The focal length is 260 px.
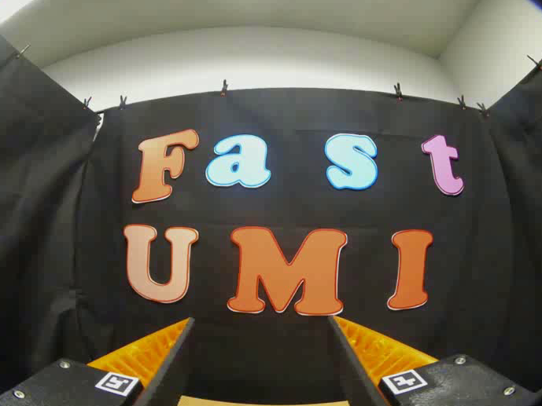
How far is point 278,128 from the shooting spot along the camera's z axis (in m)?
0.88

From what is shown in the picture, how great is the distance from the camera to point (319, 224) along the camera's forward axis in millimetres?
756

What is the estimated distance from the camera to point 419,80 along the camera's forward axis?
146.7cm

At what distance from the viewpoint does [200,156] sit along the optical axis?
0.88 metres

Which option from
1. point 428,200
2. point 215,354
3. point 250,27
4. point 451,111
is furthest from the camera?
point 250,27

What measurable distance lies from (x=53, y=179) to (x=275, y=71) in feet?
4.65

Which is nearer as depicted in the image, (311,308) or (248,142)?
(311,308)

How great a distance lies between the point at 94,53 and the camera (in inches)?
62.41

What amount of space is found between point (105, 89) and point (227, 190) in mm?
1517

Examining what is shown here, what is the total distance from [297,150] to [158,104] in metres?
0.69

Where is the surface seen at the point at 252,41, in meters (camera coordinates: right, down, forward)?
(-0.122, -1.382, 1.547)

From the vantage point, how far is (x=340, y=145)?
82.9cm

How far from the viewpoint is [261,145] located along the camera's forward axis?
86.2 centimetres

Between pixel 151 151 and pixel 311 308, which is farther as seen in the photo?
pixel 151 151

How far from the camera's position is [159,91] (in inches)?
54.16

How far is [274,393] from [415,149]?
41.56 inches

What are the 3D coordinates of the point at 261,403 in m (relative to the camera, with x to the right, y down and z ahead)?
(-0.024, 0.738, 0.581)

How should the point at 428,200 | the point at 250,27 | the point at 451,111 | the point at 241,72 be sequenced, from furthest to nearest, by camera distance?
the point at 250,27
the point at 241,72
the point at 451,111
the point at 428,200

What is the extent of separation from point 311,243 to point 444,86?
182.7cm

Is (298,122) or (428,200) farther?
(298,122)

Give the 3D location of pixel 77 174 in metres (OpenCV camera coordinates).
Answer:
(-0.834, -0.153, 0.881)

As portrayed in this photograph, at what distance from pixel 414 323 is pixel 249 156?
82.9cm

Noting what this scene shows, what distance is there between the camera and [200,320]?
70.0 centimetres
